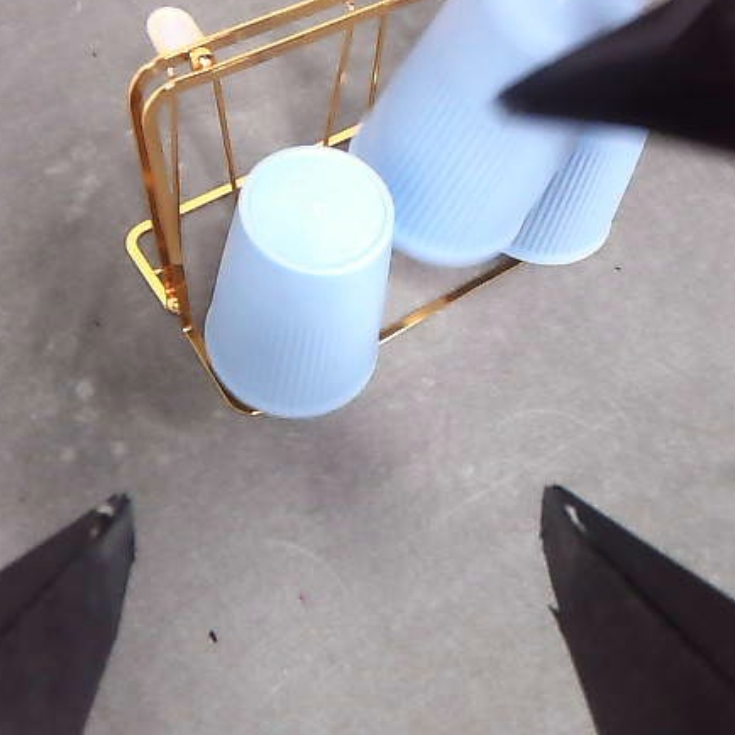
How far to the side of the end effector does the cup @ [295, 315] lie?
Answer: left 0.6 inches
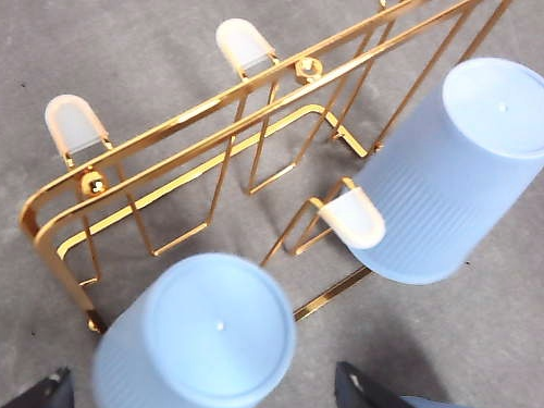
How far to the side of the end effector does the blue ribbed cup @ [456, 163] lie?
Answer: right 4.4 inches
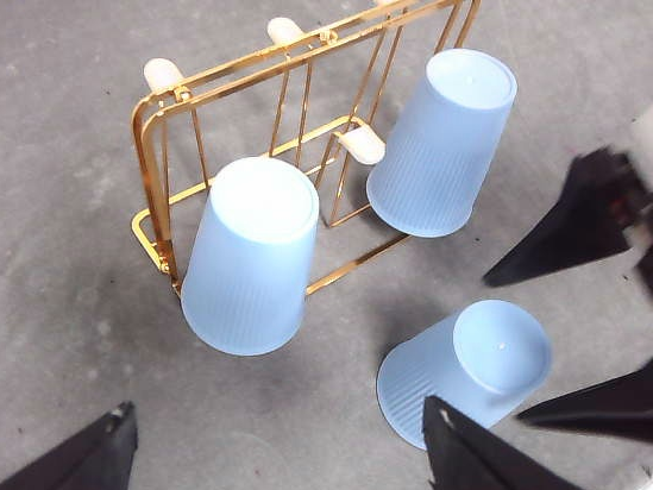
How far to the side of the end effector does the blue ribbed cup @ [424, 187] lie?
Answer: right 3.8 inches
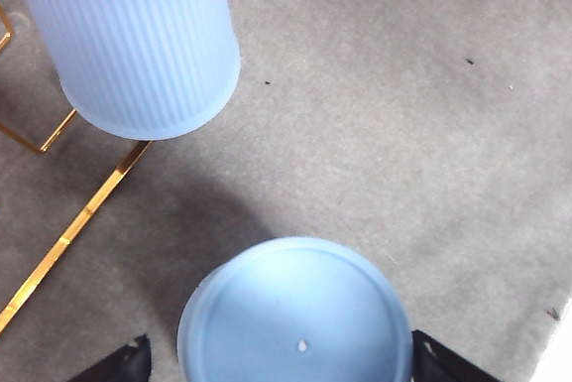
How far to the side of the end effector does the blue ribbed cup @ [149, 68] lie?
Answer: left 2.0 inches
